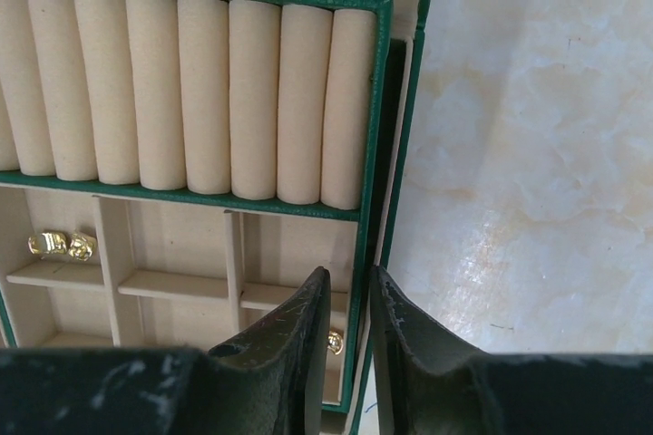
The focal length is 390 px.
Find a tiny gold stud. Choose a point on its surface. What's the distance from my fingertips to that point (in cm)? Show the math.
Where the fingertips would meet: pixel (349, 274), depth ≈ 14.9 cm
Tiny gold stud: pixel (48, 240), depth ≈ 16.5 cm
Forward = object depth - fingertip depth = 16.5 - 14.9 = 1.6 cm
Right of the fingertips ≈ -12.9 cm
Down from the fingertips ≈ -1.2 cm
Straight-line distance = sqrt(forward^2 + right^2 + down^2) = sqrt(1.6^2 + (-12.9)^2 + (-1.2)^2) = 13.1 cm
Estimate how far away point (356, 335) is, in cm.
15.2
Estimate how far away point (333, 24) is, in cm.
11.8
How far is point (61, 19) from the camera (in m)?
0.121
